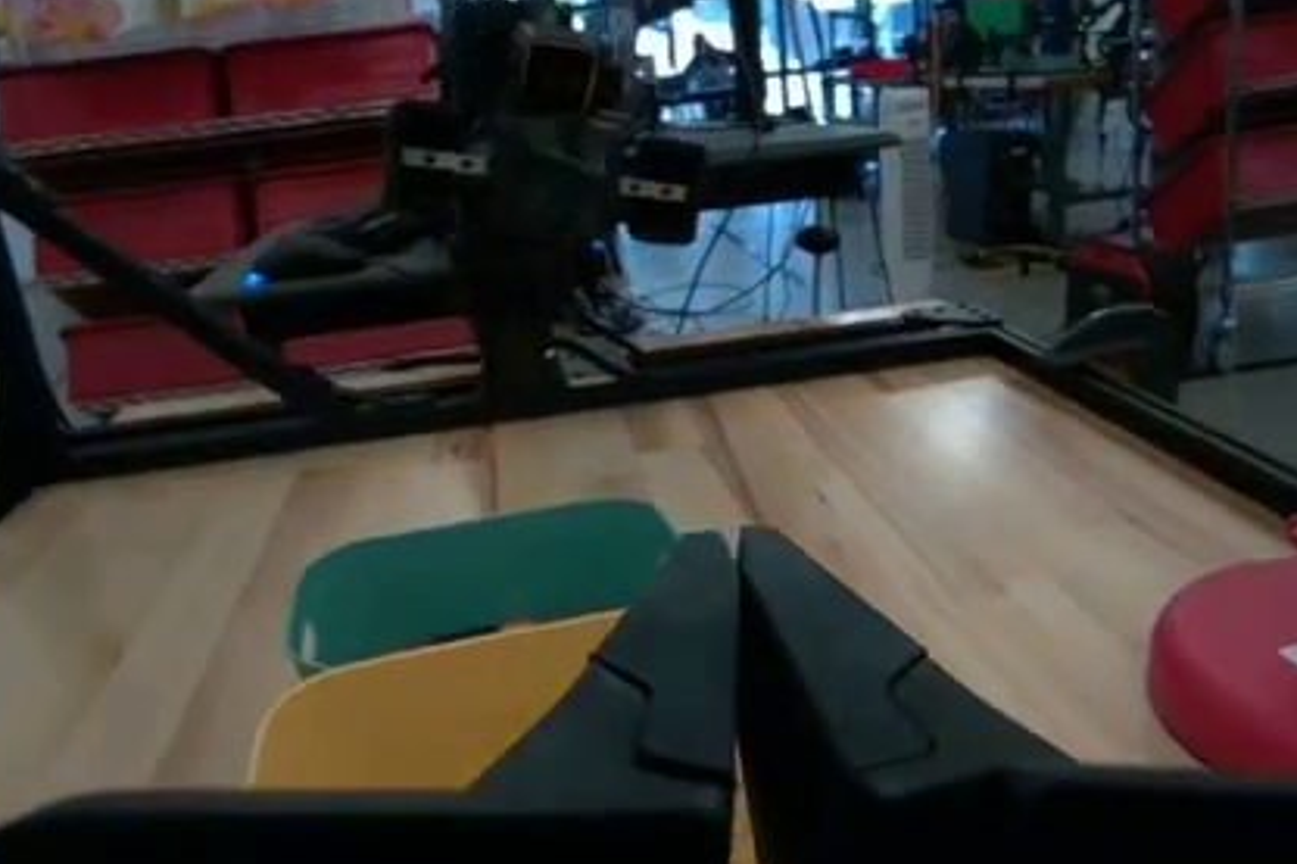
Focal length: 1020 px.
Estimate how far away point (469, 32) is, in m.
0.619
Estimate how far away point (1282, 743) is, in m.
0.315
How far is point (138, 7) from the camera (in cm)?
226.0
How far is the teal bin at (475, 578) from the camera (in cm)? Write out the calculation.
True size ≈ 16.1 cm
Edge pixels: (290, 618), (673, 534)
Apparent size = √((673 - 290)² + (618 - 534)²) = 392 px
Distance = focal length × true size / apparent size = 1020 × 16.1 / 392 = 41.9 cm
